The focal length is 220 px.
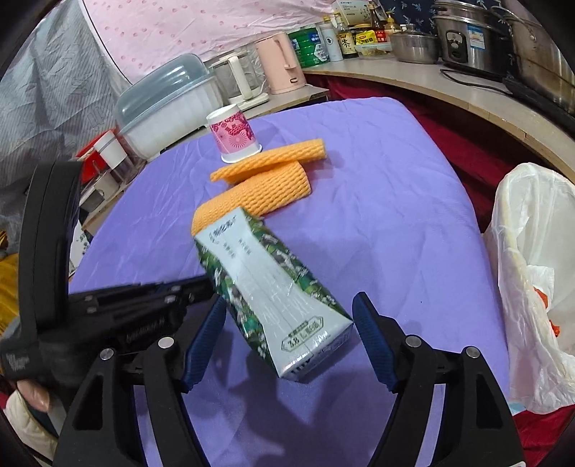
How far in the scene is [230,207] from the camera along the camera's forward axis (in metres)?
0.221

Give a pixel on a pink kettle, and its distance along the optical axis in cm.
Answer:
(282,63), 60.9 cm

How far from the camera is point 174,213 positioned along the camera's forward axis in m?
0.288

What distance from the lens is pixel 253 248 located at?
0.461 ft

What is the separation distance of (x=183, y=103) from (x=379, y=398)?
83.0cm

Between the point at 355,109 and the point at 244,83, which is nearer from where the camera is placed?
the point at 355,109

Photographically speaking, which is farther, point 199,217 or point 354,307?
point 199,217

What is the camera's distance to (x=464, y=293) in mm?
119

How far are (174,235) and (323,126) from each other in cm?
27.7

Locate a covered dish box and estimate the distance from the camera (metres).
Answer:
(165,104), 0.547 metres

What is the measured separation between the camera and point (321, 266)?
169mm

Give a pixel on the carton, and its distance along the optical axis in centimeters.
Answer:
(266, 287), 12.2 centimeters

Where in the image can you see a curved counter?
(467, 97)

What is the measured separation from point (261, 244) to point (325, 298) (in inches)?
2.11

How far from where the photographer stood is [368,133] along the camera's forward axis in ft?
0.908

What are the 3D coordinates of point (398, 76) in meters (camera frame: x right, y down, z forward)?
(0.254, -0.384, 0.366)

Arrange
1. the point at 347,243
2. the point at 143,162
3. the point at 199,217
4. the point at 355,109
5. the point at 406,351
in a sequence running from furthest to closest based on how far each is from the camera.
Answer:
the point at 143,162 > the point at 355,109 > the point at 199,217 > the point at 347,243 > the point at 406,351

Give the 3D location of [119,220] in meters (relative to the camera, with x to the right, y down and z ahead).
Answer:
(-0.350, -0.043, 0.360)

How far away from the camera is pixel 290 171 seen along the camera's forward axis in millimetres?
217

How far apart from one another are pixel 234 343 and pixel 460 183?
26.4cm

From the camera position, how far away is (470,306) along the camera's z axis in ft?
0.365

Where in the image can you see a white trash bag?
[532,280]
